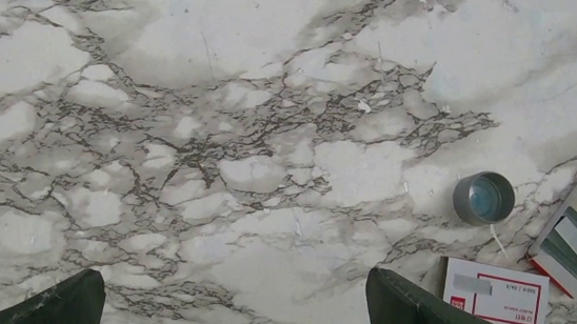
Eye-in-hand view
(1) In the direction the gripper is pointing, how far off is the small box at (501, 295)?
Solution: 0.061 m.
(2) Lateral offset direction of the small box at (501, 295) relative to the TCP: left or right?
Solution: Right.
